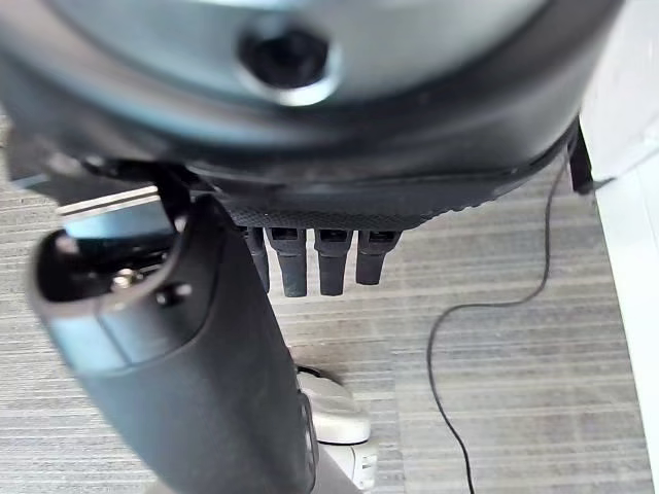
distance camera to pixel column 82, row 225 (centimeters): 5
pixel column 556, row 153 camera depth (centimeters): 7
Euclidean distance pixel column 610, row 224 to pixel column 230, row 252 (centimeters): 77
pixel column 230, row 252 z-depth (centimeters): 6
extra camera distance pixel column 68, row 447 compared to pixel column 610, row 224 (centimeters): 12
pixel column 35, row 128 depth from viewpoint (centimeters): 5
